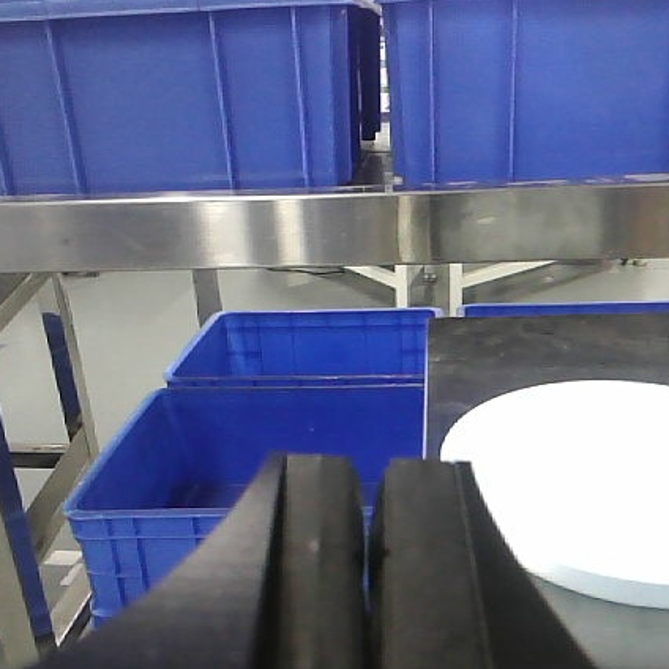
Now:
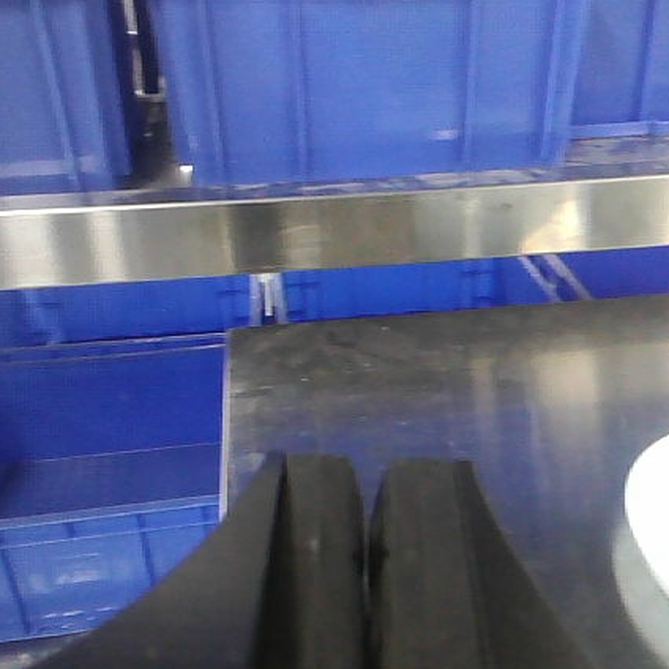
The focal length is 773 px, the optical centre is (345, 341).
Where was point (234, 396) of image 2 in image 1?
[434, 363]
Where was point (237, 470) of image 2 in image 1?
[437, 410]
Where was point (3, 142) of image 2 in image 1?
[249, 144]
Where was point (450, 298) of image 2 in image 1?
hidden
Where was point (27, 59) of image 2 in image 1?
[277, 70]
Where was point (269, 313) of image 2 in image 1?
hidden
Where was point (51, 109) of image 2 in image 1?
[291, 115]
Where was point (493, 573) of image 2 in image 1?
on the gripper
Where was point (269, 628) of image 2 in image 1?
on the gripper
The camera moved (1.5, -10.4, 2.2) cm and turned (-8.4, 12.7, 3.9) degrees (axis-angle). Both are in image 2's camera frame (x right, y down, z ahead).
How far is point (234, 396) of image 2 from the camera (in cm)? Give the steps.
Same point in image 1: (434, 363)
Lens distortion: small
With the camera's turn undone = (434, 363) rotated by (8.4, -12.7, -3.9) degrees = (259, 249)
Disparity in y = 249 - 396 = -147 px
Pixels from centre = 249 - 341 = -92 px
Depth = (focal length * move down - pixels from centre * move ahead) / disparity = (773 * (-10.4) - (-92) * 2.2) / (-147) = (-8039.2 - (-202.4)) / (-147) = -7836.8 / (-147) = 53.3 cm
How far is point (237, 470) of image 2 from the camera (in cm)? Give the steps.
Same point in image 1: (437, 410)
Lens distortion: small
With the camera's turn undone = (437, 410) rotated by (8.4, -12.7, -3.9) degrees = (265, 295)
Disparity in y = 295 - 470 = -175 px
Pixels from centre = 295 - 341 = -46 px
Depth = (focal length * move down - pixels from centre * move ahead) / disparity = (773 * (-10.4) - (-46) * 2.2) / (-175) = (-8039.2 - (-101.2)) / (-175) = -7938 / (-175) = 45.4 cm
